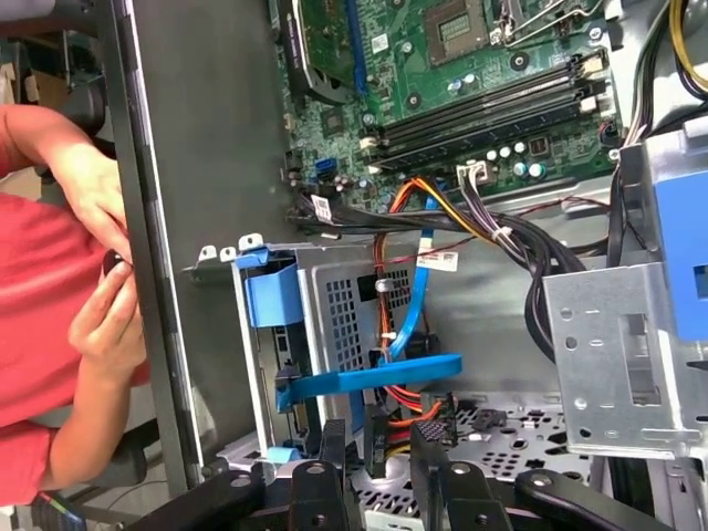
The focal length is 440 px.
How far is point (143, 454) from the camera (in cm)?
71.0
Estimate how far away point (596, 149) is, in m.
0.261
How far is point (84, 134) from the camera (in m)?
0.661
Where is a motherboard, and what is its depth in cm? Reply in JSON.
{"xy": [402, 89], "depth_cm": 32.6}
